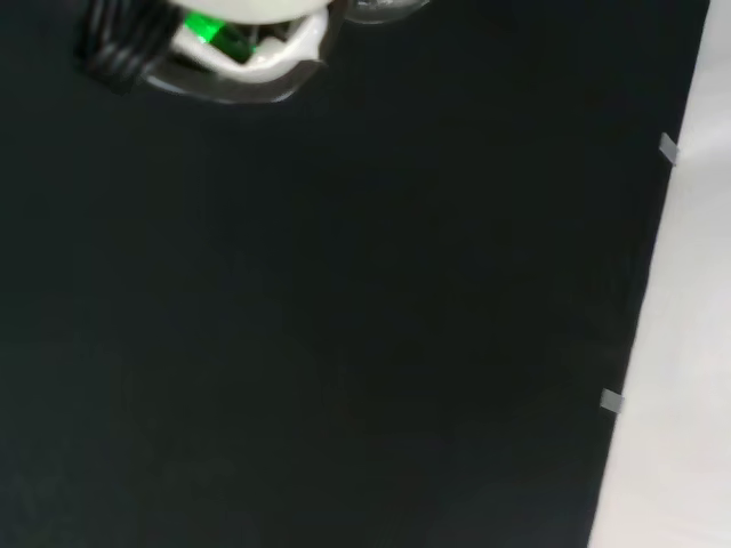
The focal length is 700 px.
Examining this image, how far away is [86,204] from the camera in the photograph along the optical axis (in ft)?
1.009

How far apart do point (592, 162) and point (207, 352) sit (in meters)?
0.401

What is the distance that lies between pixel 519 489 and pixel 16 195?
0.453 meters

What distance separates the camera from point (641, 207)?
0.690m

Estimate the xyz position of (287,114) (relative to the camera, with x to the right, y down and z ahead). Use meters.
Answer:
(-0.044, -0.087, 0.378)

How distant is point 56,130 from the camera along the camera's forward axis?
0.969ft

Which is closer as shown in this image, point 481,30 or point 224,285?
point 224,285

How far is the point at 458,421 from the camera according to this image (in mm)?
517

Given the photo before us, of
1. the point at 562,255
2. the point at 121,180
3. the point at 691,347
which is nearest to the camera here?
the point at 121,180

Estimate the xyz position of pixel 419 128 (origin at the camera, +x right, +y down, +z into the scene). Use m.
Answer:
(0.033, -0.095, 0.453)

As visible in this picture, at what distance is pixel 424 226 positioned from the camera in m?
0.466

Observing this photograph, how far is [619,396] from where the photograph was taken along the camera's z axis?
2.247 ft

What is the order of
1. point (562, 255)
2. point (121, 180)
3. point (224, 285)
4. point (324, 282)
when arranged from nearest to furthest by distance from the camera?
point (121, 180)
point (224, 285)
point (324, 282)
point (562, 255)

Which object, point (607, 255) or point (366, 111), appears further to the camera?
point (607, 255)

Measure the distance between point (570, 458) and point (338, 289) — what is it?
1.116ft

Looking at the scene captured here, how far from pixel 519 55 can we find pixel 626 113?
180 mm

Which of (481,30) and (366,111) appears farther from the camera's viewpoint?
(481,30)

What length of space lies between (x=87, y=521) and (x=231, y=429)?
0.081m

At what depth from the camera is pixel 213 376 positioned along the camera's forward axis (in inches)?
14.27

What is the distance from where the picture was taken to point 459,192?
0.489 m

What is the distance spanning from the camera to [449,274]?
0.492m

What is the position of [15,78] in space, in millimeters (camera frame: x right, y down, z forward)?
(-141, -79, 282)

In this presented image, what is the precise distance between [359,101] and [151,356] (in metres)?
0.190
